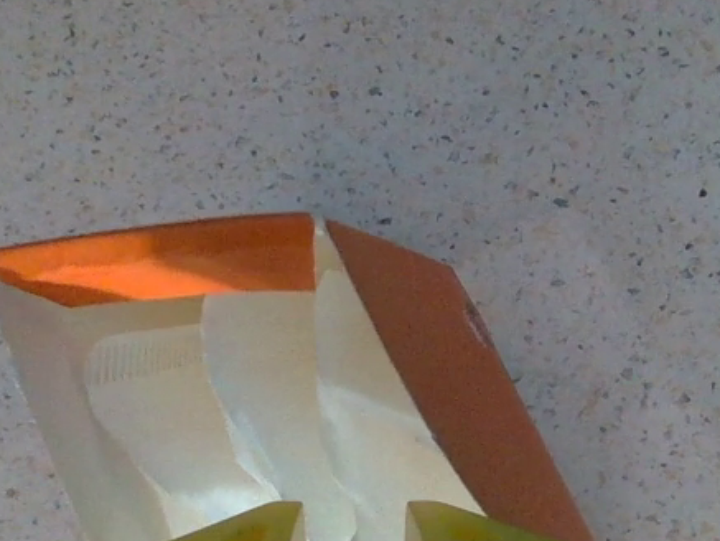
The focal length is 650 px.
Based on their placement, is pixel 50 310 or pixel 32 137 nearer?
pixel 50 310

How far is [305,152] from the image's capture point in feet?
0.74

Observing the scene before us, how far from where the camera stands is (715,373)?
7.78 inches

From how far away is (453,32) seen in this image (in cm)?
22.9

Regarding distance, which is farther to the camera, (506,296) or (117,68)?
(117,68)

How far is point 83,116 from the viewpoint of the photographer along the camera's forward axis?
239 millimetres

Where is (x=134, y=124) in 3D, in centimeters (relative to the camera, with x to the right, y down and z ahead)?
(-8.3, -5.3, 23.6)

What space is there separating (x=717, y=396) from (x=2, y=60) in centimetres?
27.9

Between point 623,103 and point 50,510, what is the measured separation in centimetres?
23.6

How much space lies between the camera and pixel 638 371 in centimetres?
20.0

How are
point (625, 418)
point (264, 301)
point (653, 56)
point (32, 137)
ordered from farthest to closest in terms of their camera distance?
point (32, 137) > point (653, 56) > point (625, 418) > point (264, 301)

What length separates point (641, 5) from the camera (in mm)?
223

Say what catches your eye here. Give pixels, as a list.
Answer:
- orange coffee filter box (434,371)

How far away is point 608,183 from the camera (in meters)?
0.21

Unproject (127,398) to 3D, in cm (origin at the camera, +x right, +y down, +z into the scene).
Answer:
(-3.6, 2.0, 9.9)

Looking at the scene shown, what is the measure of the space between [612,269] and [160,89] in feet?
0.56

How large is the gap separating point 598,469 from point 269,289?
5.79 inches

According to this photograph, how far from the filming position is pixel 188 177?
230 millimetres
